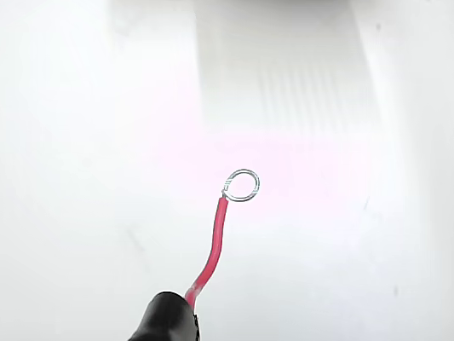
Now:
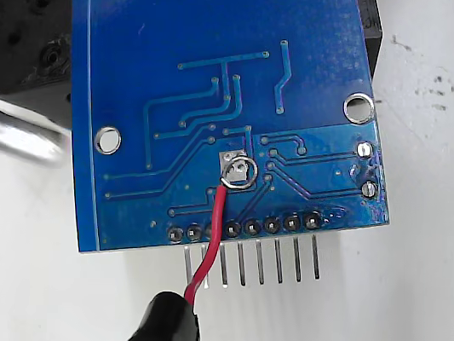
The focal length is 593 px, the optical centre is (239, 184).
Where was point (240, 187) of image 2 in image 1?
out of view
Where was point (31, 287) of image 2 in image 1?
[104, 101]
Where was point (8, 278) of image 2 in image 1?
[82, 97]
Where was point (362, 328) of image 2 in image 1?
[388, 124]
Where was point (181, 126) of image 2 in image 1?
out of view
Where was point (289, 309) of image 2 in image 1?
[330, 109]
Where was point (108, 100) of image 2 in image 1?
out of view
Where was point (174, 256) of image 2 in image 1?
[237, 74]
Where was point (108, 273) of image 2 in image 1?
[180, 87]
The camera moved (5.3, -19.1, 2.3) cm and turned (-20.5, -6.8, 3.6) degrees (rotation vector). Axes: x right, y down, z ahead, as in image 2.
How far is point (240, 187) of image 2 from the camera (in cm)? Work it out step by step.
Same point in image 1: out of view, so can't triangulate
Depth: about 15.7 cm
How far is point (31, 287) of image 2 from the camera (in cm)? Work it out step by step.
Same point in image 1: (104, 101)
Lens distortion: too large to triangulate
Depth: about 25.0 cm
